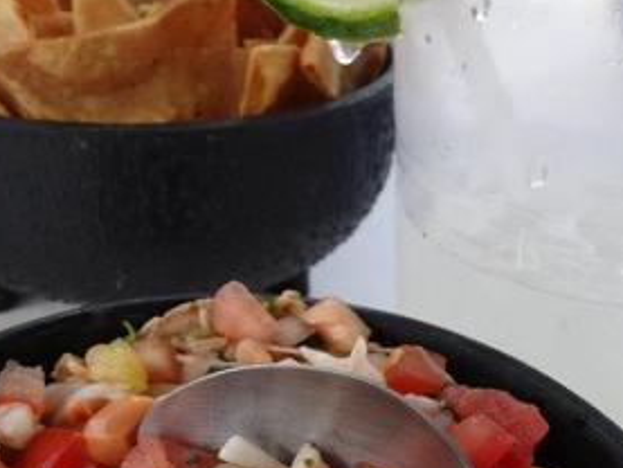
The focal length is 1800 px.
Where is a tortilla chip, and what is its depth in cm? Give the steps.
Position in the image: (136, 59)
Endpoints: (12, 100), (232, 28)
Apparent size = sqrt((232 - 12)^2 + (100 - 28)^2) = 231 px
Real size: about 5.4 cm
Distance = focal length * real size / apparent size = 1800 * 5.4 / 231 = 42.1 cm
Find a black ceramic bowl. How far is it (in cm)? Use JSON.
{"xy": [127, 190], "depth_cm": 41.7}
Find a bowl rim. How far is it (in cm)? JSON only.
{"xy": [113, 127], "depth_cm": 41.0}
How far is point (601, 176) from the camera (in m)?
0.369
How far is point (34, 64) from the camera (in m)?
0.409
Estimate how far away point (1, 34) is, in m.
0.420
